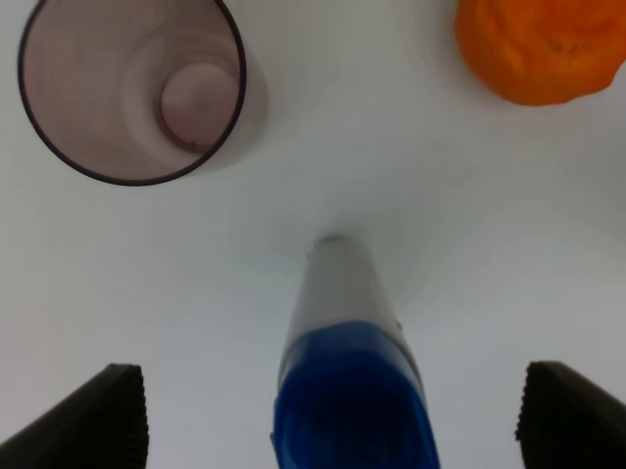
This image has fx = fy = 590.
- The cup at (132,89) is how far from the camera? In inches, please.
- 9.9 in.
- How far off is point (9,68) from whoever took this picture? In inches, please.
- 11.0 in.
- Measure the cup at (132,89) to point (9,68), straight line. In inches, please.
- 2.9 in.
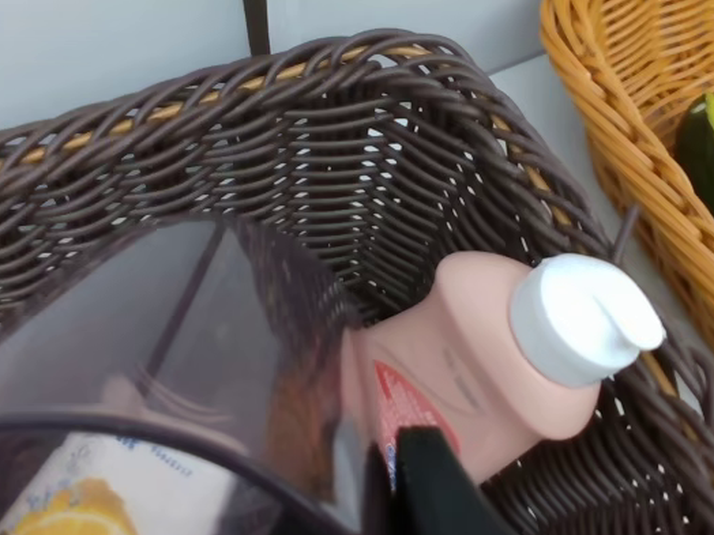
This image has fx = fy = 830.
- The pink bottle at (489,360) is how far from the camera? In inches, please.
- 8.7 in.
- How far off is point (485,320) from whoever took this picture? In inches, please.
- 8.7 in.
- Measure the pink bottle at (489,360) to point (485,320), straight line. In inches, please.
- 0.4 in.
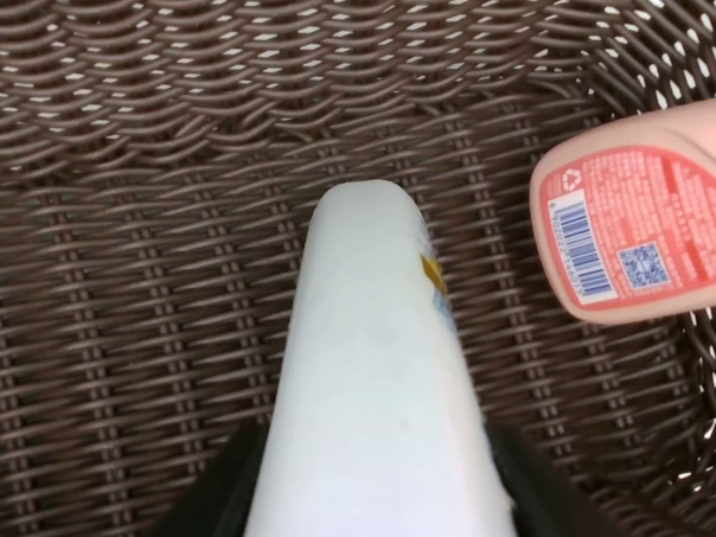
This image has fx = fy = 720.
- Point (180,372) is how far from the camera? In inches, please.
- 8.8 in.
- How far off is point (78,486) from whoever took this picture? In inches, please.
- 8.4 in.
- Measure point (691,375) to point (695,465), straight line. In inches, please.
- 1.1 in.
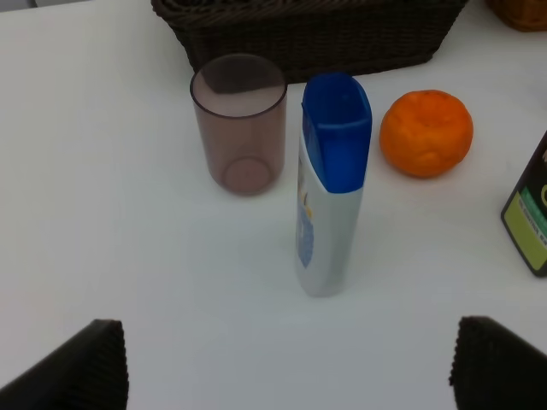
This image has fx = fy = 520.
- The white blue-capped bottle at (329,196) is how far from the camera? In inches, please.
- 10.9 in.
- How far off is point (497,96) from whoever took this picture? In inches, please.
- 19.9 in.
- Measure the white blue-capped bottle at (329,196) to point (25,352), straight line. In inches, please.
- 9.5 in.
